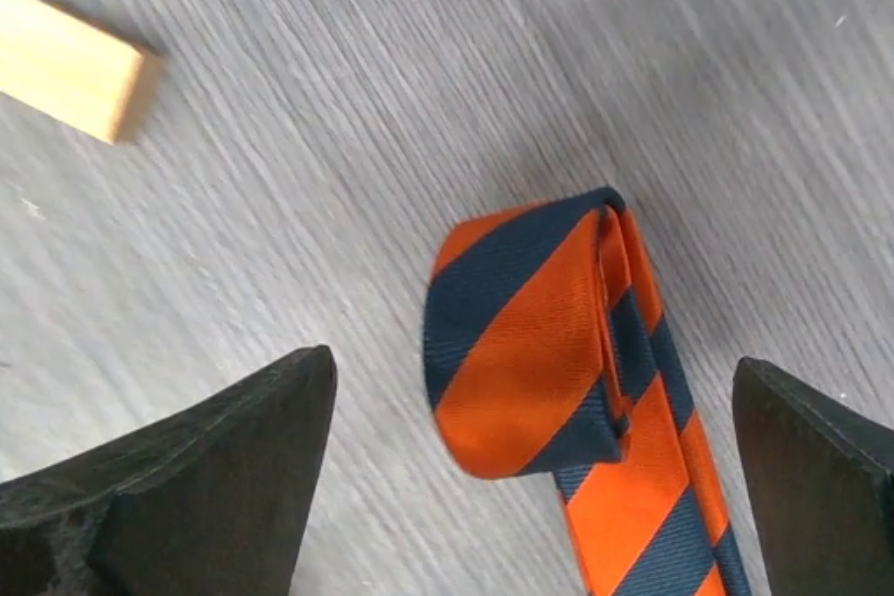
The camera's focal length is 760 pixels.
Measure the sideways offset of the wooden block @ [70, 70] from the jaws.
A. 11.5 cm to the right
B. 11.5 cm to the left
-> B. 11.5 cm to the left
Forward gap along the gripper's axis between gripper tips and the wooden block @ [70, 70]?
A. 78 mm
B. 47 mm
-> A. 78 mm
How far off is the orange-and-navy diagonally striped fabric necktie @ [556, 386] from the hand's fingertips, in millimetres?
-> 7 mm.
